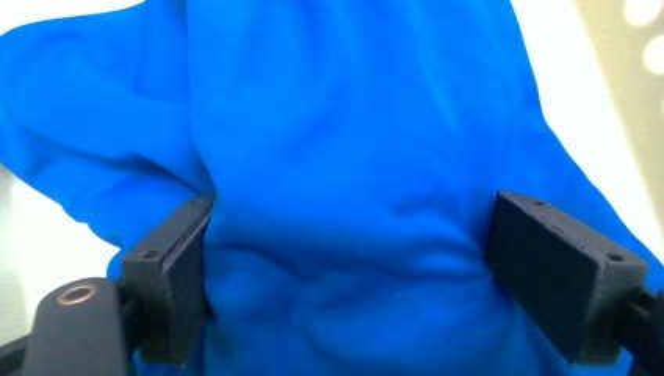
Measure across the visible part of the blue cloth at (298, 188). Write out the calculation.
Actual size ≈ 14.4 cm
Edge pixels: (36, 188), (594, 188)
Size in the image = 594 - 36 = 558 px
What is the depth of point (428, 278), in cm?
7.9
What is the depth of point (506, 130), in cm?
8.2
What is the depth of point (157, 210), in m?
0.084
